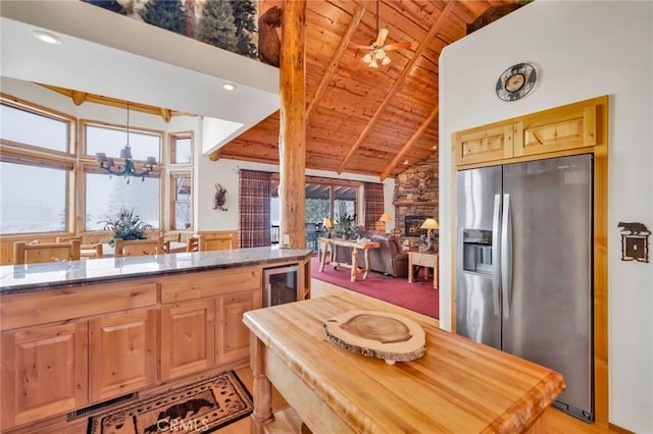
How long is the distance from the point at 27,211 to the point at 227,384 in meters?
5.24

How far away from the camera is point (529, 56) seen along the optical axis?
84.0 inches

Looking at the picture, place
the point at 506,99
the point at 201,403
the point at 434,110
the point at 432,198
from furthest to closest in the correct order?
1. the point at 432,198
2. the point at 434,110
3. the point at 506,99
4. the point at 201,403

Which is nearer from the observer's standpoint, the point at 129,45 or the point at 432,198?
the point at 129,45

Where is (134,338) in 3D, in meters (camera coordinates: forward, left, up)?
(1.84, 1.30, -0.82)

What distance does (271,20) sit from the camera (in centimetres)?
302

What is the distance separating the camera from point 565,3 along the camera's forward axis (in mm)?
1950

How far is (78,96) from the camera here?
5.17 m

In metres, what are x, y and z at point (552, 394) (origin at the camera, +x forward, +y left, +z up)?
(0.75, -0.62, -0.49)

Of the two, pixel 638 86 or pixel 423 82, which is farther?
pixel 423 82

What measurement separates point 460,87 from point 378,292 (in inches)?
127

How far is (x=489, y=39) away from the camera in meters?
2.38

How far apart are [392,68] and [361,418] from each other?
6220mm

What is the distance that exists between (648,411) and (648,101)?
185 centimetres

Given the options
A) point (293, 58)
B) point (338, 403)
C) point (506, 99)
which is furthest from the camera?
point (293, 58)

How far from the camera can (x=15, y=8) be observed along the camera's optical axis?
5.79ft

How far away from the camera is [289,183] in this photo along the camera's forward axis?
302 centimetres

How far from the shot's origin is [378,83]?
590 centimetres

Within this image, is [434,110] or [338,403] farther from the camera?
[434,110]

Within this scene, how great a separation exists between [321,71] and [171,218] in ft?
15.3

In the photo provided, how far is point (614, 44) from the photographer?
1.75 metres

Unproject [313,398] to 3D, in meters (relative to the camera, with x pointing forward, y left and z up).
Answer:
(0.85, 0.04, -0.57)

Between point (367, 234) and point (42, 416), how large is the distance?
526 cm
